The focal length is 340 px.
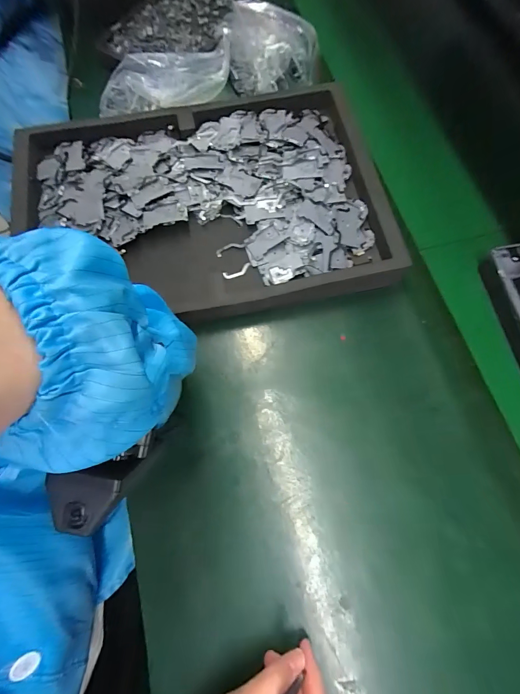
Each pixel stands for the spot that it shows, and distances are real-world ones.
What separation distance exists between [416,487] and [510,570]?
9.8 centimetres

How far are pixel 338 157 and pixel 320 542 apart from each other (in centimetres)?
44.0

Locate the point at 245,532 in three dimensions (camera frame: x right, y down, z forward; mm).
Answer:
(-13, 174, 320)

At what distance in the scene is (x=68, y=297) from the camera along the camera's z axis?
11.2 centimetres

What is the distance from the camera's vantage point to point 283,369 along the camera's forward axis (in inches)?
14.53

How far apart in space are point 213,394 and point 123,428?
22.4 cm

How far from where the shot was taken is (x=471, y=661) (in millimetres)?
281

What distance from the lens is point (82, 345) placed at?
0.114 m

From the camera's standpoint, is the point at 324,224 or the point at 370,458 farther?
the point at 324,224

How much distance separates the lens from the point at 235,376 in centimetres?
36.5

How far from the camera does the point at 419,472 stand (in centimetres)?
33.8

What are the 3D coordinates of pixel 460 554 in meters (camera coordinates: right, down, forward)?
(0.186, 0.191, 0.311)

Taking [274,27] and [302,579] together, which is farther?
[274,27]

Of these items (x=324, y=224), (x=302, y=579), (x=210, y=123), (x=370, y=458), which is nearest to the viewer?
(x=302, y=579)

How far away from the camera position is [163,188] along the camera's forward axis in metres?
0.389

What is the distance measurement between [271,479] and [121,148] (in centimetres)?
43.6

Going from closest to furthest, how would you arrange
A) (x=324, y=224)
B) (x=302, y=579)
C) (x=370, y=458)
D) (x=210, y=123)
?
(x=302, y=579) < (x=370, y=458) < (x=324, y=224) < (x=210, y=123)

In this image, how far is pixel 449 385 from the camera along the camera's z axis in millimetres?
358

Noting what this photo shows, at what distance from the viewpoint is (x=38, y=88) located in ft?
1.965

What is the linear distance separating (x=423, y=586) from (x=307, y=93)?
0.581 metres

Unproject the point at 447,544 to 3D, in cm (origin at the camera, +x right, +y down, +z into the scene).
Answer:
(17.6, 18.4, 31.5)

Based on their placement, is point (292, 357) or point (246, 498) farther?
point (292, 357)

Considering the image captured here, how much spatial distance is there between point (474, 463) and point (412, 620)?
0.154m
